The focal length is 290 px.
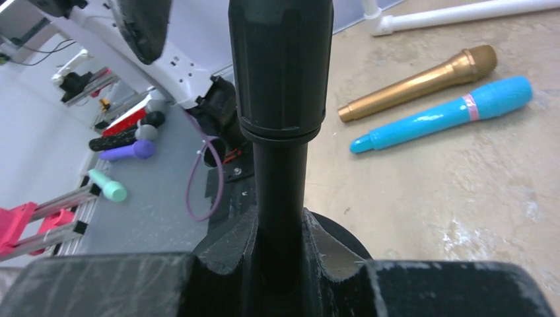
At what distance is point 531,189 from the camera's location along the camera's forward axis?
0.32 meters

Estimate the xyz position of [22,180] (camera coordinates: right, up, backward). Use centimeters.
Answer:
(-193.6, -13.4, -208.9)

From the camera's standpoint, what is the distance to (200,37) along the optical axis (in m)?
0.75

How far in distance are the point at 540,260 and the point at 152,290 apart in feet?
1.25

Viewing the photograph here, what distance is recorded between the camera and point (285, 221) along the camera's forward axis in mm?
101

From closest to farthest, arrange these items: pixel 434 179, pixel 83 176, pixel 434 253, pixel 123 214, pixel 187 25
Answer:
1. pixel 434 253
2. pixel 434 179
3. pixel 123 214
4. pixel 187 25
5. pixel 83 176

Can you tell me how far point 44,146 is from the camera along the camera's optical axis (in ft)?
7.44

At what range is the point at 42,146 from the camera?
2.25m

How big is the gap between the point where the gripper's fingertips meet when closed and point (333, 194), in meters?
0.30

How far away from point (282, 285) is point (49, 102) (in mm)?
3032

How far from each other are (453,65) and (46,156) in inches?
112.05

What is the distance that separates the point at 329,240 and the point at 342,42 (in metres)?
0.61

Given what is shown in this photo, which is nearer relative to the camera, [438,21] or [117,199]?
[438,21]

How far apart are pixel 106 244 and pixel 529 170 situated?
2.514 ft

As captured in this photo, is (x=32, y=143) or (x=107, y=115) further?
(x=32, y=143)

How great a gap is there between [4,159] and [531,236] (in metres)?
2.83

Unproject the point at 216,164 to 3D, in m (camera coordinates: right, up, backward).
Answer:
(-0.142, -0.005, -0.590)

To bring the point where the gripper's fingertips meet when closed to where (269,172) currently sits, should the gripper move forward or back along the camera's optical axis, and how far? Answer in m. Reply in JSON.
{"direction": "back", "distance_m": 0.061}

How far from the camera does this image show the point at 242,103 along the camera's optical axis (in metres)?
0.07

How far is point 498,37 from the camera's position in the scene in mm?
446

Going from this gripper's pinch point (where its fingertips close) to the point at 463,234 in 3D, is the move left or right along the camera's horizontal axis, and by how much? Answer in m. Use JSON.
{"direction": "right", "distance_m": 0.209}

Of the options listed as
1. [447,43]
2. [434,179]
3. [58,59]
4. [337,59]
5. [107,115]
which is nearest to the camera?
[434,179]

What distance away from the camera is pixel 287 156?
83mm

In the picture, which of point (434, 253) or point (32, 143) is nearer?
point (434, 253)

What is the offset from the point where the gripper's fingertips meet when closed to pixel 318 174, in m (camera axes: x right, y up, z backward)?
(0.056, 0.007, -0.324)

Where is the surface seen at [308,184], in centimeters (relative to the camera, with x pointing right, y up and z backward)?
(3.7, -3.6, -47.2)

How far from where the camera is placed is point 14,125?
2.11 metres
